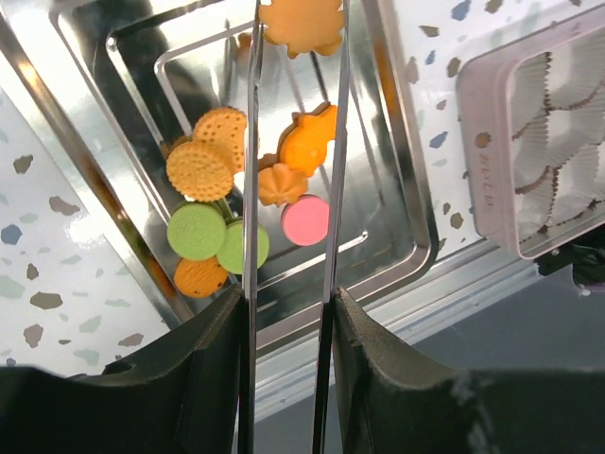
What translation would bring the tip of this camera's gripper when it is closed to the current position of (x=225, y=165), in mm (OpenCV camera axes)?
(-50, -70, 109)

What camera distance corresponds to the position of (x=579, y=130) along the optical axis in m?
0.334

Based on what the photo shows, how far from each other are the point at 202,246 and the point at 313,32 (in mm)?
174

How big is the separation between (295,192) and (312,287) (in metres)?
0.105

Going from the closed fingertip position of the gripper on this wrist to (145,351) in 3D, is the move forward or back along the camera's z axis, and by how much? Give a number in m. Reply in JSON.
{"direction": "back", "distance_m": 0.066}

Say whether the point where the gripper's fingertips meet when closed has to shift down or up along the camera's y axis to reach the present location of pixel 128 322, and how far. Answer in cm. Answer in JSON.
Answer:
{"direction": "down", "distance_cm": 5.4}

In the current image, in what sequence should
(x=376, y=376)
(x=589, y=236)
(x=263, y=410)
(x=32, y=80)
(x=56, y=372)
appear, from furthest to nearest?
(x=589, y=236) > (x=263, y=410) > (x=56, y=372) > (x=32, y=80) > (x=376, y=376)

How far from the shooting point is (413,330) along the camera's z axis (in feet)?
1.337

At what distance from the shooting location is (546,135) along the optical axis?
0.321m

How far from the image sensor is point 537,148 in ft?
1.071

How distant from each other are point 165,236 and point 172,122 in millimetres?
89

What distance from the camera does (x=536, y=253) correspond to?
34.8 cm

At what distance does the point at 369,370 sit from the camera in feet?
0.221

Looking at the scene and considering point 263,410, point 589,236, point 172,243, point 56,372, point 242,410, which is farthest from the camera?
point 589,236

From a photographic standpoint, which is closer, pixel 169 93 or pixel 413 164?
pixel 169 93

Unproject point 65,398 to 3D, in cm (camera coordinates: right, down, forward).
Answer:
(-2.6, 1.8, 3.9)

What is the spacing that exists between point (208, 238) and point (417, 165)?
190 millimetres

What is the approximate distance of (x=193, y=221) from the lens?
0.279 m

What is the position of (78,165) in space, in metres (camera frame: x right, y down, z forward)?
(-0.156, -0.044, 0.248)

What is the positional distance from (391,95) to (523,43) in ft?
0.383

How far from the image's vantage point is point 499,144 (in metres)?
0.296

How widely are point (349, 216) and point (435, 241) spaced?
95 millimetres

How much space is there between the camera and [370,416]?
59mm

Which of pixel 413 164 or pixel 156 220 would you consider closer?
pixel 156 220

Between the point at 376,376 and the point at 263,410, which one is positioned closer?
the point at 376,376

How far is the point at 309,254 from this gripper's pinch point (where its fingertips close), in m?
0.188

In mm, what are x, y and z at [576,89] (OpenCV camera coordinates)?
(231, -121, 314)
